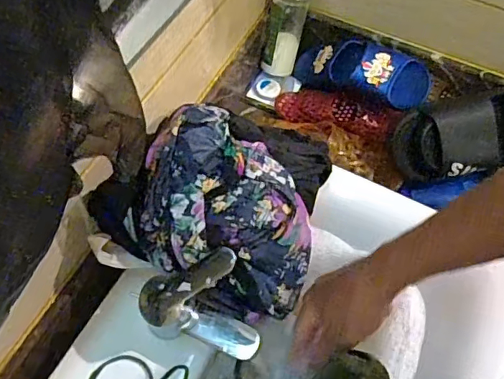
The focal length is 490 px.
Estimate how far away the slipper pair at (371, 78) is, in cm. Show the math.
Edges: (301, 54), (432, 87)
Actual size ≈ 21.4 cm
Size in pixels = √((432 − 301)² + (87 − 54)²) = 135 px
Depth = focal length × actual size ÷ size in pixels = 490 × 21.4 ÷ 135 = 77.7 cm
